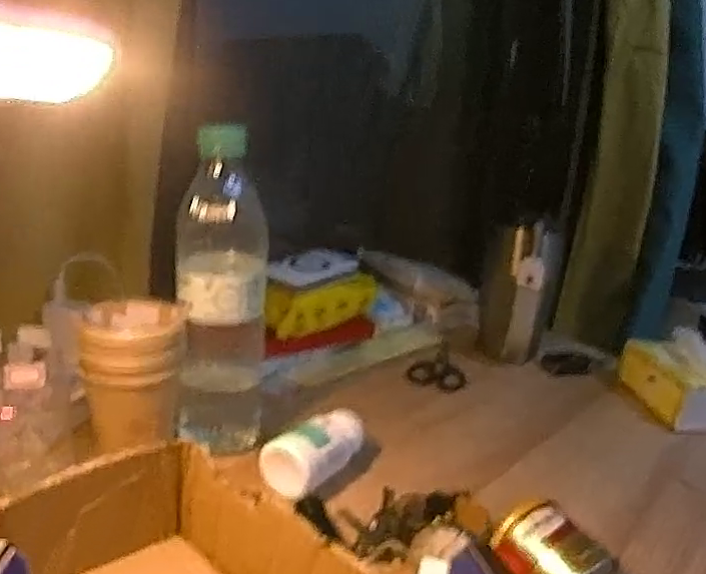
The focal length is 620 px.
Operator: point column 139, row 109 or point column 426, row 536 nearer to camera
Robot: point column 426, row 536
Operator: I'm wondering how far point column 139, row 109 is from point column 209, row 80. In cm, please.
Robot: about 20.3 centimetres
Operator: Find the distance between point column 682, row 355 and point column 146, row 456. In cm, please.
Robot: about 55.2 centimetres
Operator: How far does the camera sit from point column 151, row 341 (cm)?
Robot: about 35.8 centimetres
